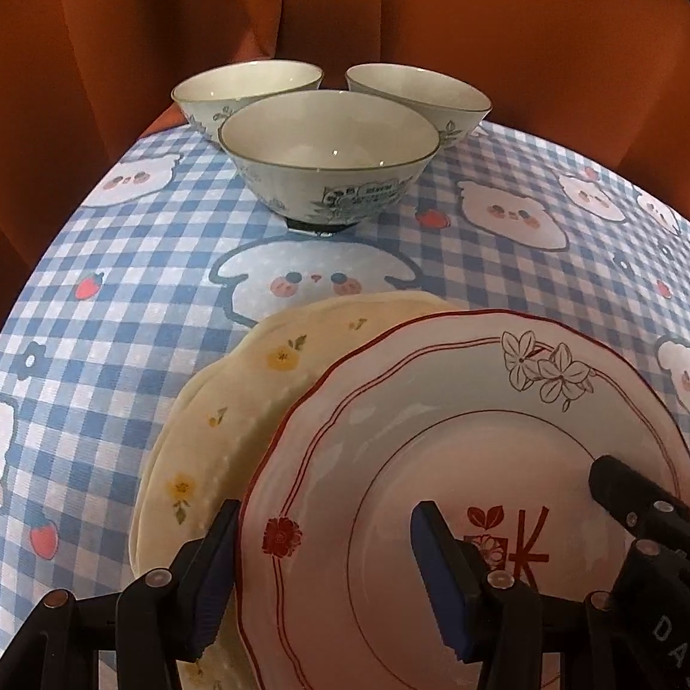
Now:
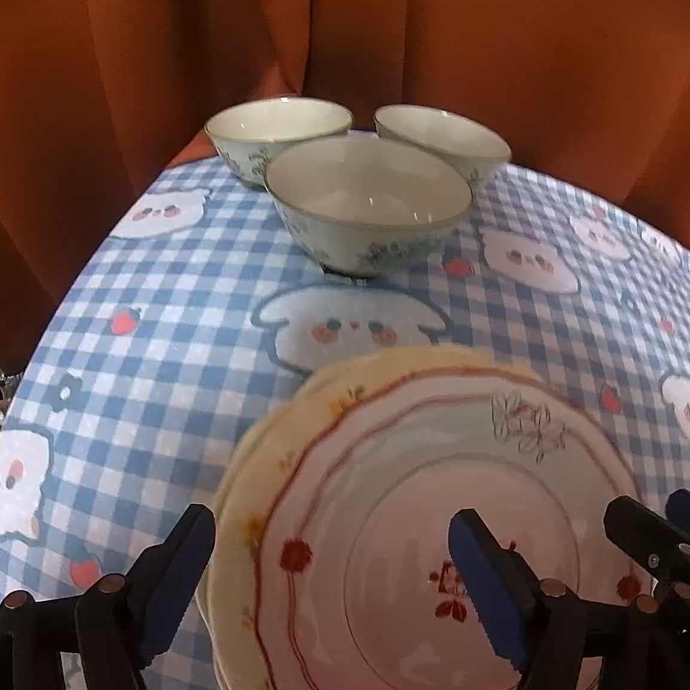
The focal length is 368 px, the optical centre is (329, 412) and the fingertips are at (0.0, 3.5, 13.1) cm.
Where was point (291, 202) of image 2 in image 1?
[246, 153]
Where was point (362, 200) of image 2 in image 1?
[326, 152]
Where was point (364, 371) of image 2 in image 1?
[309, 319]
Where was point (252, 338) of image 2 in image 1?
[209, 295]
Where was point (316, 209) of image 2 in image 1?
[272, 159]
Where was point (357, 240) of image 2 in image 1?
[309, 185]
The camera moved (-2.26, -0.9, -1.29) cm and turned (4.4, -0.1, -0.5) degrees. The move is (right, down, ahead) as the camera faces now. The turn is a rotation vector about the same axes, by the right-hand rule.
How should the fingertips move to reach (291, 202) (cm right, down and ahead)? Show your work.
Same point in image 1: (246, 153)
Lens distortion: too large to triangulate
Estimated depth: about 20.7 cm
Right of the camera: about -2.4 cm
Down from the camera: about -13.4 cm
Offset = (right, down, depth) - fingertips = (-2.4, -13.4, 20.7) - (0.0, 3.5, 13.1) = (-2.4, -16.9, 7.6) cm
Between the fingers? no
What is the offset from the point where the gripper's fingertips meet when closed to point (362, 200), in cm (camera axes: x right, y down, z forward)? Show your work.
Same point in image 1: (326, 152)
Lens distortion: too large to triangulate
Estimated depth: about 23.0 cm
Right of the camera: about 2.4 cm
Down from the camera: about -15.1 cm
Offset = (right, down, depth) - fingertips = (2.4, -15.1, 23.0) - (0.0, 3.5, 13.1) = (2.4, -18.6, 9.9) cm
Between the fingers? no
